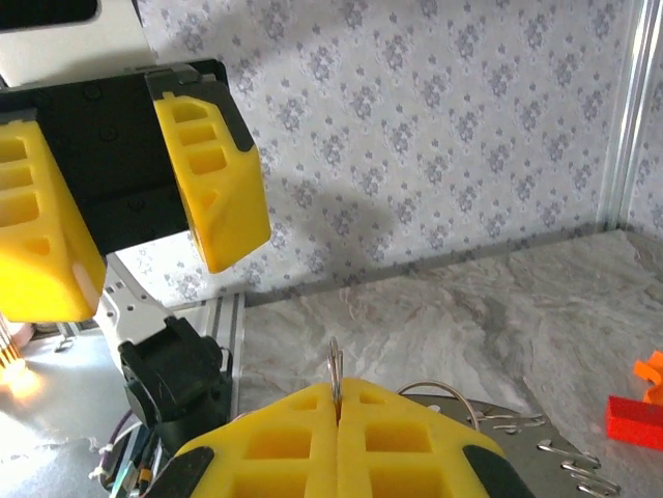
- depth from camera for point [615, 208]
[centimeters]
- Point [615, 208] sits about 77.8 centimetres away.
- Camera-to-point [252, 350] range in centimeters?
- Depth: 58.7 centimetres.
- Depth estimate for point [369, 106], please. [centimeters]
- Point [369, 106] sits about 63.9 centimetres away.
